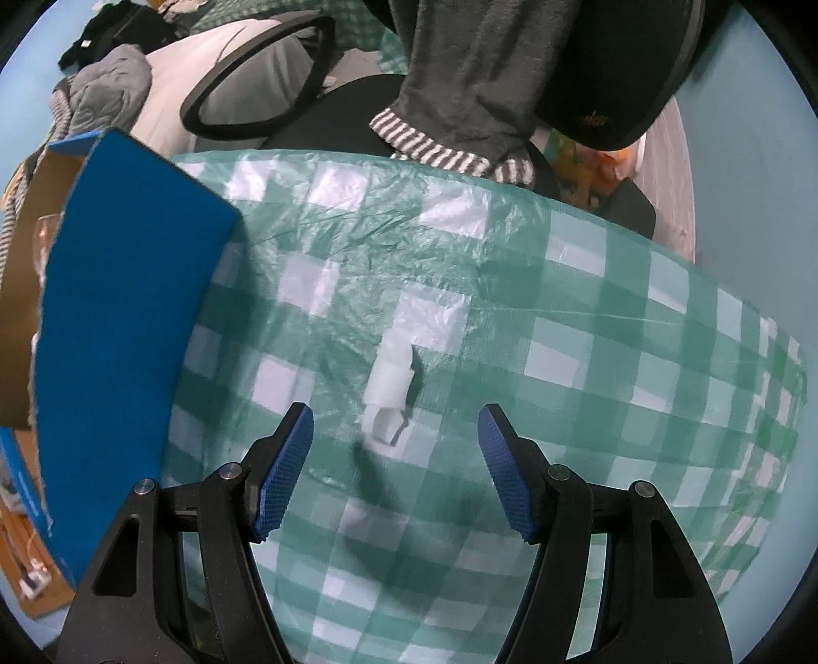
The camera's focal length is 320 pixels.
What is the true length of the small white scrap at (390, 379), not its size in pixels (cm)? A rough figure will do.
It's about 6 centimeters long.
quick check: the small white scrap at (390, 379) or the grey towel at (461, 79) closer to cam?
The small white scrap is nearer.
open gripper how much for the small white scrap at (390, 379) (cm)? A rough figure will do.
About 2 centimeters across.
